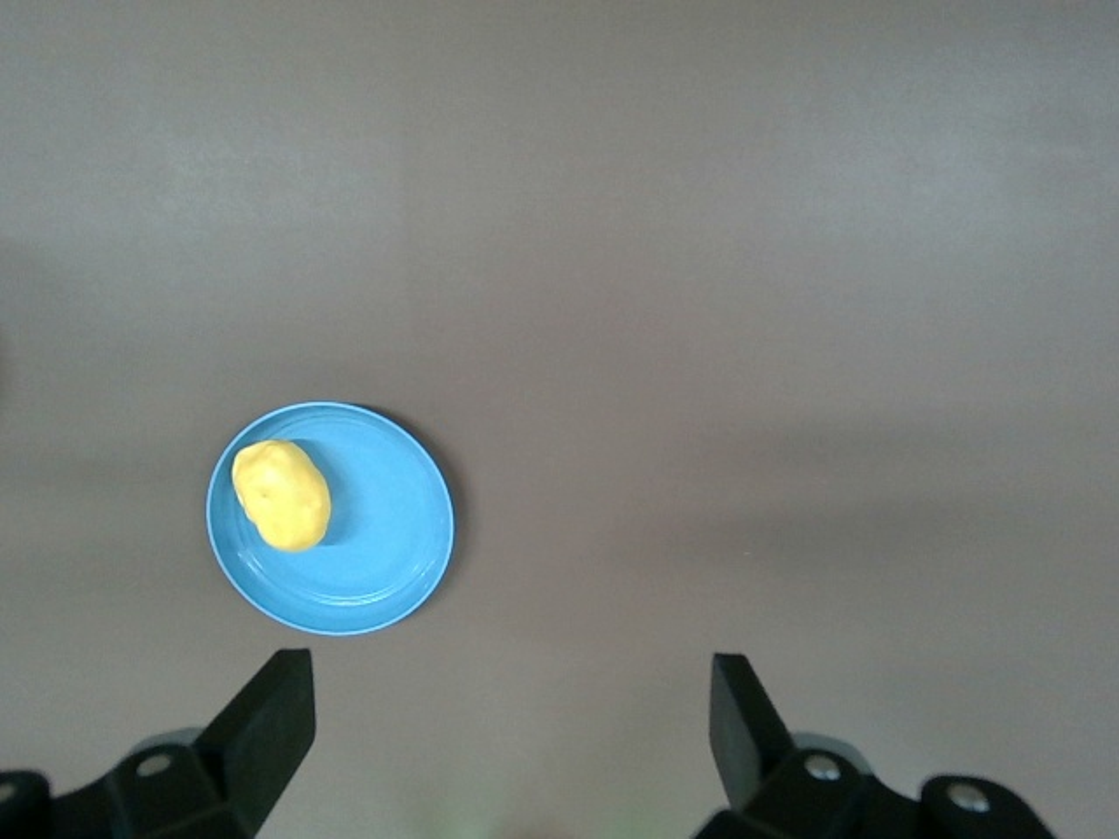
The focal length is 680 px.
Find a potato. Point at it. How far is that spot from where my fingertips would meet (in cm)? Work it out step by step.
Where the fingertips would meet: pixel (519, 668), depth ≈ 16.4 cm
Potato: pixel (280, 495), depth ≈ 50.6 cm
Forward = object depth - fingertip depth = 50.6 - 16.4 = 34.2 cm
Right of the fingertips ≈ -20.2 cm
Down from the fingertips ≈ -0.5 cm
Total distance = √(forward² + right² + down²) = √(34.2² + (-20.2)² + (-0.5)²) = 39.7 cm
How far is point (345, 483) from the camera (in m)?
0.56
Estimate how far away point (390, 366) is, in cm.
54.0
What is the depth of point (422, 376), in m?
0.54
